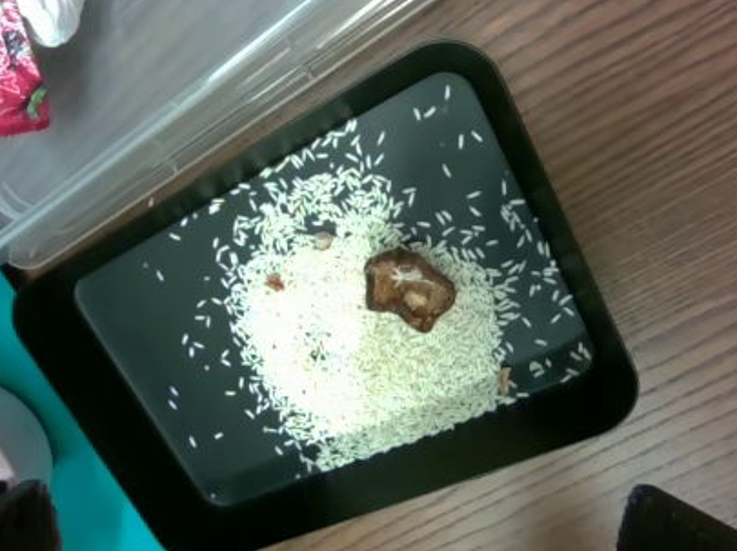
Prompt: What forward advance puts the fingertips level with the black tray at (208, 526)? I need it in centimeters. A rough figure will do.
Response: Roughly 20 cm

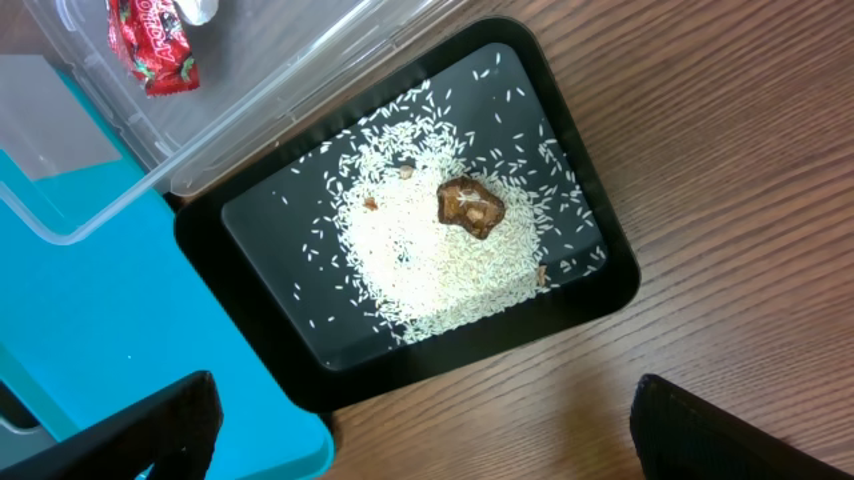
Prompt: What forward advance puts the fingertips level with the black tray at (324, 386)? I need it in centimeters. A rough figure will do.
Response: Roughly 20 cm

